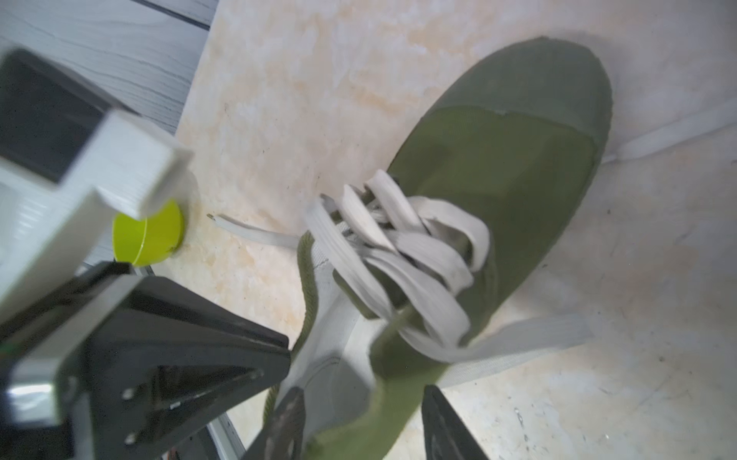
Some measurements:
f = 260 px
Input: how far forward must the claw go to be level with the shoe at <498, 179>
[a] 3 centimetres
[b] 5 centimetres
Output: b
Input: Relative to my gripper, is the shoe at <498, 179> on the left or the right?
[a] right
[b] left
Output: a
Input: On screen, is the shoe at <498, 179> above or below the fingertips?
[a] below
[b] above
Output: b
